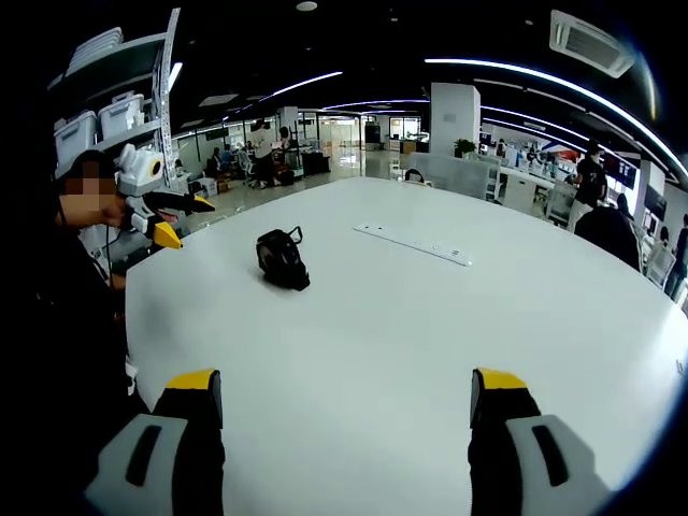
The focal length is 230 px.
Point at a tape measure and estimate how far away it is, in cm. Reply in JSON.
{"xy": [282, 259], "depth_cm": 35.1}
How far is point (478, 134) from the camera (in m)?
3.808
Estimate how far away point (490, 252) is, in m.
0.460
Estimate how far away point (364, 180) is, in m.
1.095
